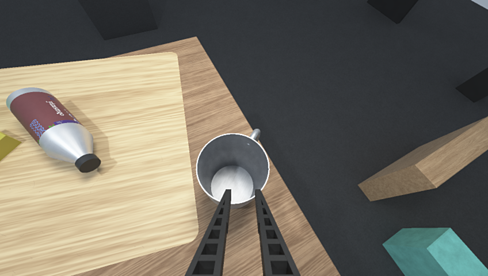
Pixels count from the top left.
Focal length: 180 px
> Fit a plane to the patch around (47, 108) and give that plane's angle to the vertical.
60 deg
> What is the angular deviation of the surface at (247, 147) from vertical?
1 deg
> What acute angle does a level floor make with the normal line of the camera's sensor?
63 deg
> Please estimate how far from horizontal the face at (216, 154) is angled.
88 deg
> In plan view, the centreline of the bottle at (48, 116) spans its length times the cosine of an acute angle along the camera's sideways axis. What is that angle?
39 deg
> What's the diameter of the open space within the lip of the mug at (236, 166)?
88 mm
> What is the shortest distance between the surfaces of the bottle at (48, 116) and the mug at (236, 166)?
182 mm
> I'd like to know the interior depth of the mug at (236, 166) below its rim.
114 mm
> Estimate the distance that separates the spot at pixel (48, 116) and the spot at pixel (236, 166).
322 mm
